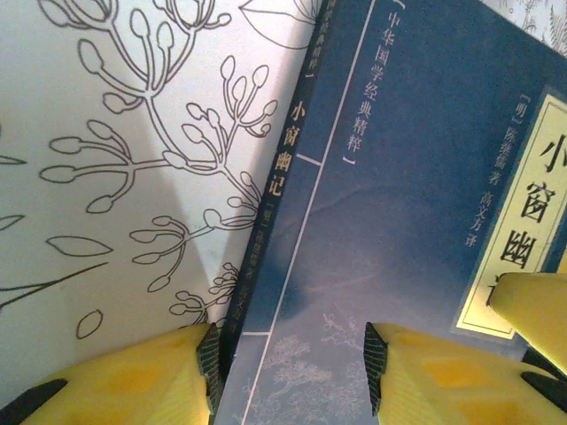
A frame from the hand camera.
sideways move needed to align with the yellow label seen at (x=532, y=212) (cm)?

Looks like 9.3 cm to the right.

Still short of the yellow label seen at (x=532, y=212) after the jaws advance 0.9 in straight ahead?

Yes.

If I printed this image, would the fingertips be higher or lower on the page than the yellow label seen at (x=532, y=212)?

In the image, the fingertips appear lower than the yellow label seen at (x=532, y=212).

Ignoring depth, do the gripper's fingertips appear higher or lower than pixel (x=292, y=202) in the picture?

In the picture, the gripper's fingertips appear lower than pixel (x=292, y=202).

